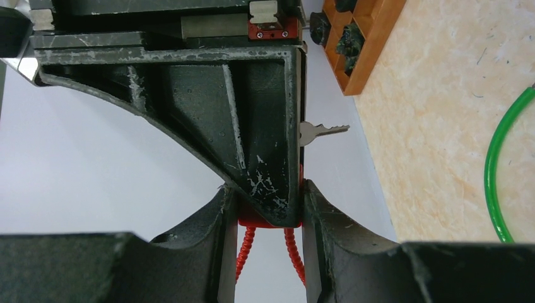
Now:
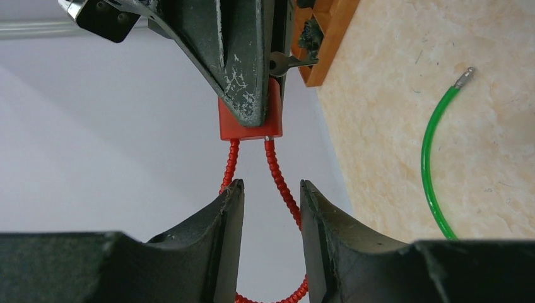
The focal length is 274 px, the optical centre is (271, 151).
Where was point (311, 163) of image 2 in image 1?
[348, 177]
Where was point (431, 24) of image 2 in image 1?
[499, 17]
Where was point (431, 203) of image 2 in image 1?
[498, 228]
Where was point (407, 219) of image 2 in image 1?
hidden
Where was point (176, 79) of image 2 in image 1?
hidden
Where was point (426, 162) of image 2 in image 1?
[491, 178]
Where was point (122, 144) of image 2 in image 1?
[154, 152]
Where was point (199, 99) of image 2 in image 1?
hidden
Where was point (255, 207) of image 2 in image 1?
hidden
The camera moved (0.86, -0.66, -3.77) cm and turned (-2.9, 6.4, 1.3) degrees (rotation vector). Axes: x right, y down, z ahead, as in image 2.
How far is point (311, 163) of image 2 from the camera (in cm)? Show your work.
In image 1: (348, 177)
Lens distortion: small
Corrected for the turn = (348, 177) rotated by (2.9, -6.4, -1.3) degrees = (316, 161)
Parallax in x = 316 - 311 = 5 px, too small to triangulate
Depth by eye ≈ 78.7 cm
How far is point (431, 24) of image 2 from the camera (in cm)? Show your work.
In image 1: (499, 17)
Lens distortion: small
Corrected for the turn = (499, 17) rotated by (2.9, -6.4, -1.3) degrees = (453, 7)
Parallax in x = 453 - 431 = 22 px
Pixels from centre = 453 - 271 = 182 px
Depth = (focal length * move right - pixels from centre * move ahead) / parallax = (274 * 0.86 - 182 * (-3.77)) / 22 = (235.64 - (-686.14)) / 22 = 921.78 / 22 = 41.9 cm
